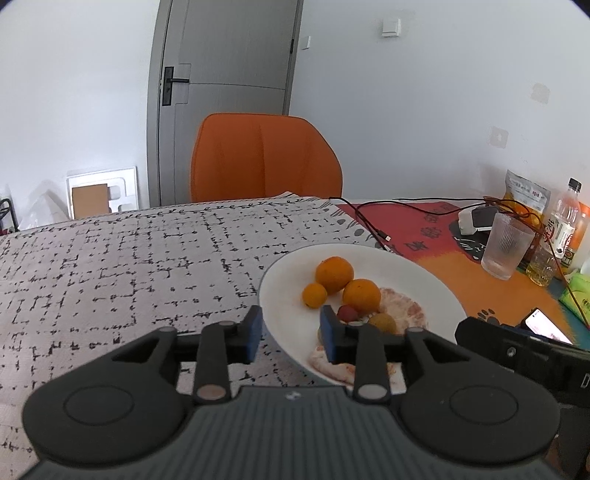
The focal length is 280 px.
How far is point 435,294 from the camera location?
0.266m

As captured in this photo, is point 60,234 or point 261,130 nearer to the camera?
point 60,234

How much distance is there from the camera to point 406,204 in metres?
0.638

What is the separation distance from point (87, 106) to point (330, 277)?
1.619 meters

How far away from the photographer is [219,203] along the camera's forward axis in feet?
1.585

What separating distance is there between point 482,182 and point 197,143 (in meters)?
0.800

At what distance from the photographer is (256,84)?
1447 mm

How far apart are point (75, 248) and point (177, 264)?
173 millimetres

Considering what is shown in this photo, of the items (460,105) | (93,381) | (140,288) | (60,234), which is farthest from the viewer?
(460,105)

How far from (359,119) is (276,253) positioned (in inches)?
38.76

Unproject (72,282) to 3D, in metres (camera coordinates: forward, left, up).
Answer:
(0.241, 0.255, -0.042)

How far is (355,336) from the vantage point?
0.324 feet

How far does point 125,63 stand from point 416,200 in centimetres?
156.3

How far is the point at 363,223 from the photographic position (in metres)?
0.472

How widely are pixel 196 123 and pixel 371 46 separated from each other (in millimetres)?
1040

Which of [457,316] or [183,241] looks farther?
[183,241]

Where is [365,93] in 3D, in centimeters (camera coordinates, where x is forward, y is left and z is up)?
(101.9, -31.5, 66.0)

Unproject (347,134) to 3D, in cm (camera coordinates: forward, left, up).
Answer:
(118.4, -25.4, 51.9)

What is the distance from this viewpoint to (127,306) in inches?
9.06

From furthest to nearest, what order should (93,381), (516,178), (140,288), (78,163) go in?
(78,163), (516,178), (140,288), (93,381)

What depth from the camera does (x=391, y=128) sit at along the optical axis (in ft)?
3.093

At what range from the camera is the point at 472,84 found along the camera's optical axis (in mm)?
591

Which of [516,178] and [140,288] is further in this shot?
[516,178]
